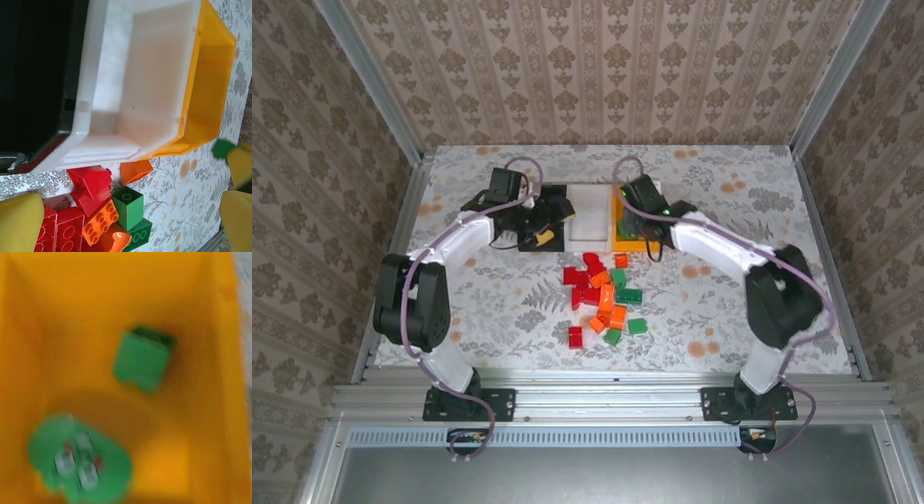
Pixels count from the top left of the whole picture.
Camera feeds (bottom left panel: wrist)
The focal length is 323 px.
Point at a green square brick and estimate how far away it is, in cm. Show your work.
Location: (142, 357)
Edge pixels: (133, 384), (153, 330)
Apparent size = √((153 − 133)² + (384 − 330)²) = 58 px
Real size ≈ 3.6 cm
Depth = focal length × real size / apparent size = 323 × 3.6 / 58 = 20.0 cm
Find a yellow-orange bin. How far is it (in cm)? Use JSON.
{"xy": [27, 323], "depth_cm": 18.4}
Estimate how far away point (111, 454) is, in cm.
17.9
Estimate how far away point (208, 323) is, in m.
0.156
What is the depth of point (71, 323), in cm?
21.0
